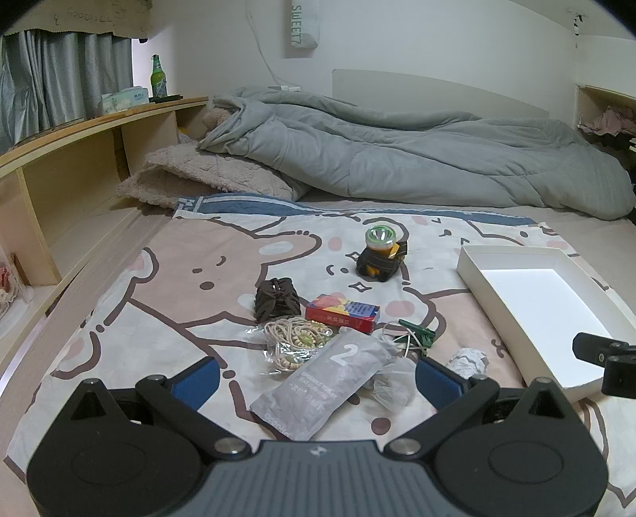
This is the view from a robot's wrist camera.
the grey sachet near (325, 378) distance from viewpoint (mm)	280
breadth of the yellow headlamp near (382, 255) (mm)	67
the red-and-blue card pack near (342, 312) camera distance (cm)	37.5
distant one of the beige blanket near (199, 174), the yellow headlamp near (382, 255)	beige blanket
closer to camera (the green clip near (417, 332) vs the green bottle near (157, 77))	green clip
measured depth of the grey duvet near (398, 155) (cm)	80.0
